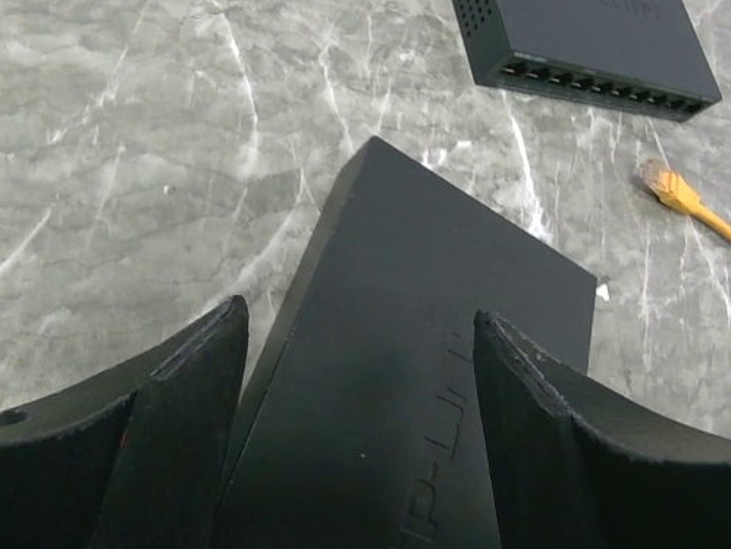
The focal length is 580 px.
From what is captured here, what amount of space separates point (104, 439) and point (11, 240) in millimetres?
100

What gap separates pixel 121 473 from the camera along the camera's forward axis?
0.078 metres

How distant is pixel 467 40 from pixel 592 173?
0.283 ft

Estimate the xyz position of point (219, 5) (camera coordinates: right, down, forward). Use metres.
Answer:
(-0.052, -0.096, 0.202)

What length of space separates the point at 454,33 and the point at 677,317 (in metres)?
0.168

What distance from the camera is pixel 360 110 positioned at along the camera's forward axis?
0.216 metres

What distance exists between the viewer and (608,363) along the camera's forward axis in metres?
0.232

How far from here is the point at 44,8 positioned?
17.2cm

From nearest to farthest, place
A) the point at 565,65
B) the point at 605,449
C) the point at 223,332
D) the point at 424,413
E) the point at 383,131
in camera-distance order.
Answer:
the point at 605,449, the point at 223,332, the point at 424,413, the point at 383,131, the point at 565,65

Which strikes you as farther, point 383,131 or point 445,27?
point 445,27

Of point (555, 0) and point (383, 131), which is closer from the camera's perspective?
point (383, 131)

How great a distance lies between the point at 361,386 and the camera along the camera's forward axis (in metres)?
0.152

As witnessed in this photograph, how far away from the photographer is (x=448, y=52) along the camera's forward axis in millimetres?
250

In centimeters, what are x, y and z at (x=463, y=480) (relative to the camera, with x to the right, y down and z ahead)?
(2.7, 5.7, 15.9)

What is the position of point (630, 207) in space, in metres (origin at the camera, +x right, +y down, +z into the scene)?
(0.130, -0.033, 0.274)

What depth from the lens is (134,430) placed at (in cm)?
8.1

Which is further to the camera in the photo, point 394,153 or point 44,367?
point 394,153

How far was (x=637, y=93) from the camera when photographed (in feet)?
0.943

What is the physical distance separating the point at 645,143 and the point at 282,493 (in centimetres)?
26.6

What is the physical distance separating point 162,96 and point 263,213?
49 mm

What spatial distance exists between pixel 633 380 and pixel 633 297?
0.129 ft

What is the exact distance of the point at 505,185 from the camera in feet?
0.782

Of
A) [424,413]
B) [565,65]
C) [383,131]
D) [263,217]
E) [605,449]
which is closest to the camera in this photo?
[605,449]
